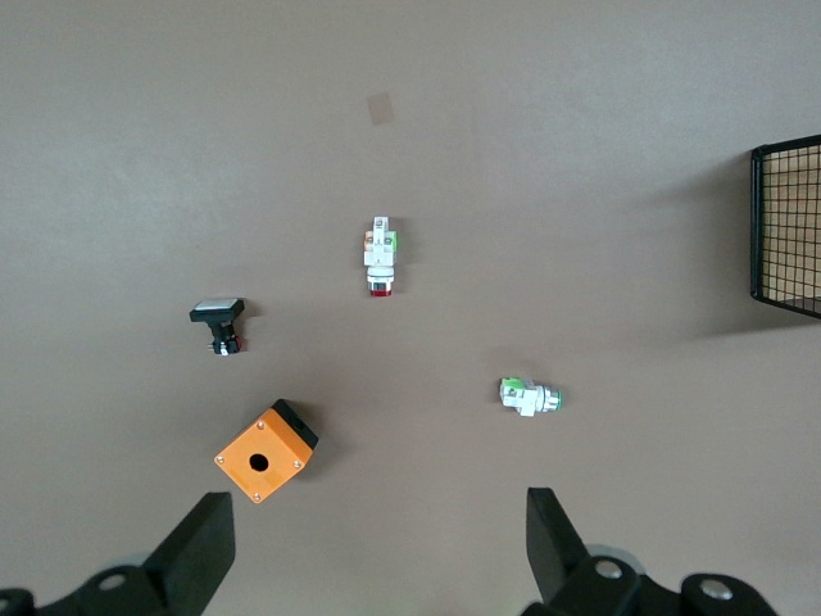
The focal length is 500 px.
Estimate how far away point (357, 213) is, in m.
0.540
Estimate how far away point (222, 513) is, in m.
0.142
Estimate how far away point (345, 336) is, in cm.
57.0
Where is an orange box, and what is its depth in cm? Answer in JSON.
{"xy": [272, 449], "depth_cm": 53.8}
